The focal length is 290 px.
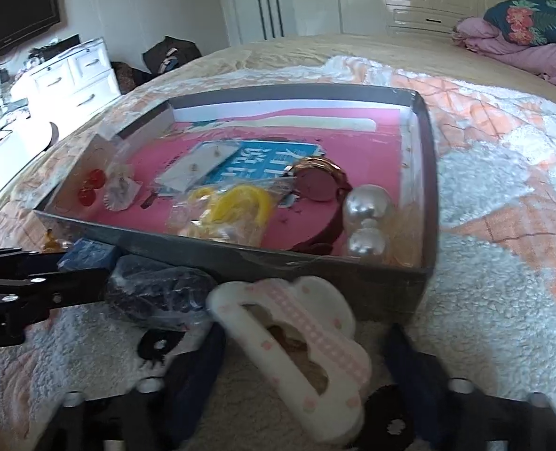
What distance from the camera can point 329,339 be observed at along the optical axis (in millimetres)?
91

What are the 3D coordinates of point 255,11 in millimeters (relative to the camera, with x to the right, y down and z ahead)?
(-320, -2465, 2643)

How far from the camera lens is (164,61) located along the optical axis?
6.169 ft

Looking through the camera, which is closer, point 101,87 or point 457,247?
point 457,247

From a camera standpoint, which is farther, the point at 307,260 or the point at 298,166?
the point at 298,166

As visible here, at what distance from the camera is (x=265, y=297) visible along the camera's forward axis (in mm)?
108

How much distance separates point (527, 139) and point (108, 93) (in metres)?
1.826

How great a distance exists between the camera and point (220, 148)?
0.236 m

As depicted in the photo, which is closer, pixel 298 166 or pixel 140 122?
pixel 298 166

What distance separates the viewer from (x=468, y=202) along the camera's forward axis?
157 millimetres

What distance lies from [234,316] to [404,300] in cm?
6.5

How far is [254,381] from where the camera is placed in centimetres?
10.4

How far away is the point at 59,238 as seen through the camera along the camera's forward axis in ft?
0.652

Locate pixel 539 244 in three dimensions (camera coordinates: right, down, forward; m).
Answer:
(0.148, 0.006, 0.114)

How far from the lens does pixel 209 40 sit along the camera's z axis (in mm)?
2609

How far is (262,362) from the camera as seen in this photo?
8.7cm

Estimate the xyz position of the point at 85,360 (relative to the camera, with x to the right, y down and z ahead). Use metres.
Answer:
(-0.105, 0.067, 0.116)

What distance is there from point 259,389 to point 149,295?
0.062 metres

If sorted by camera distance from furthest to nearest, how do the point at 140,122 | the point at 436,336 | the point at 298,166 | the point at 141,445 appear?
1. the point at 140,122
2. the point at 298,166
3. the point at 436,336
4. the point at 141,445

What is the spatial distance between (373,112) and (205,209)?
7.91 inches

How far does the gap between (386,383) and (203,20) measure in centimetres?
336.2

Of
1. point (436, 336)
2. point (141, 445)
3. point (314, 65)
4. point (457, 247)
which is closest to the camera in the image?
point (141, 445)

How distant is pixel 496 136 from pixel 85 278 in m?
0.360
